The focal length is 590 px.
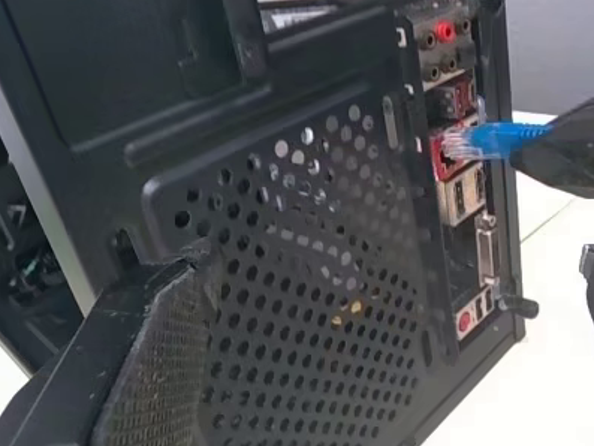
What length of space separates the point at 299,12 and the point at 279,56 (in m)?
0.016

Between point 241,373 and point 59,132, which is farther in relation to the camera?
point 241,373

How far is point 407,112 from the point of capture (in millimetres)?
210

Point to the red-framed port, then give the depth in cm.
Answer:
(443,162), 23.6 cm

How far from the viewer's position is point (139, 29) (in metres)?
0.143

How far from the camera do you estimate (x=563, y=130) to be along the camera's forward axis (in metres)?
0.177

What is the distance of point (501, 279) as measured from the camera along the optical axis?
0.937 ft

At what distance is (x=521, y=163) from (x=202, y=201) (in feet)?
0.360

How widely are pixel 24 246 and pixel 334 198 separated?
264 millimetres

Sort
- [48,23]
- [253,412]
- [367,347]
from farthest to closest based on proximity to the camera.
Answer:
[367,347], [253,412], [48,23]

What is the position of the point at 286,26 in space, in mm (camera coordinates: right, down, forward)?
(-3, -57, 170)

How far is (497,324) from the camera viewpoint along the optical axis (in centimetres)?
29.1

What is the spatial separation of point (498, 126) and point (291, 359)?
0.368 feet

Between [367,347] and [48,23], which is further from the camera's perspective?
[367,347]

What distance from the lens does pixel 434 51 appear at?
8.47 inches

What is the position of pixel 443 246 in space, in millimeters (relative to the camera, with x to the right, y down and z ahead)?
(61, 10, 243)

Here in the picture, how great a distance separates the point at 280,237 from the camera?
183 mm

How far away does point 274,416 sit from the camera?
0.648ft
